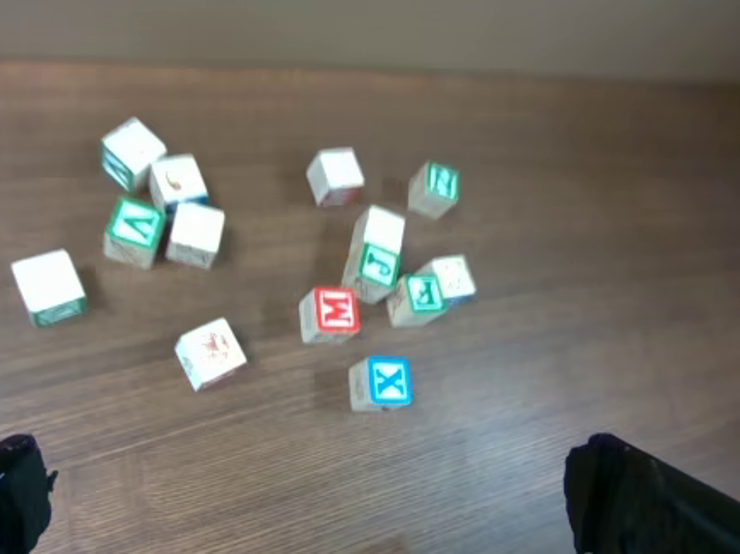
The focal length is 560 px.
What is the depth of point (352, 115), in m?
0.485
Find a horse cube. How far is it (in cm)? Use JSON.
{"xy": [46, 277], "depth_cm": 31.2}
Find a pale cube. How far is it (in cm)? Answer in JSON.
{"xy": [209, 351], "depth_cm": 32.8}
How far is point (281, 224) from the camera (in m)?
0.414
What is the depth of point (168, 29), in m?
0.408
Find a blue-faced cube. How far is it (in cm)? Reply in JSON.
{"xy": [380, 380], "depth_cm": 35.8}
